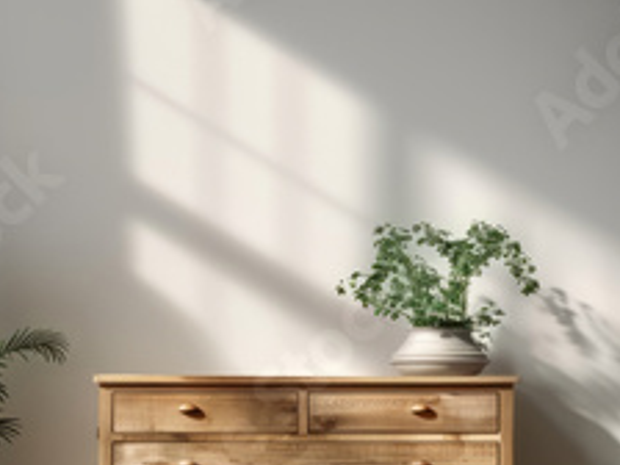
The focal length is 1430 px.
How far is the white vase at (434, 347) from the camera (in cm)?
493.8
